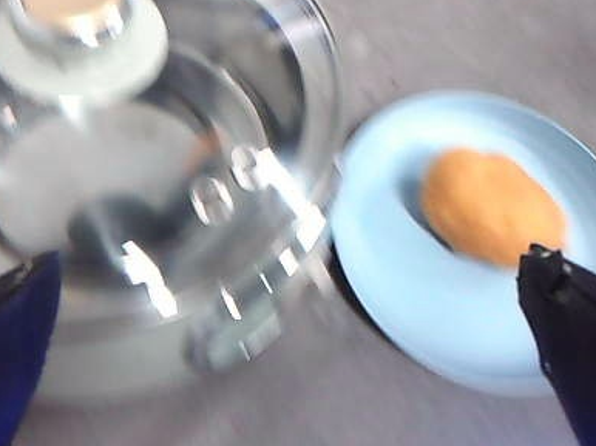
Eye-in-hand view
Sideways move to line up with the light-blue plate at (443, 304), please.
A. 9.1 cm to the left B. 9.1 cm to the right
B

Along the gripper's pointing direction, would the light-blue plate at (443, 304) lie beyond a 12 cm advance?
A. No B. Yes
B

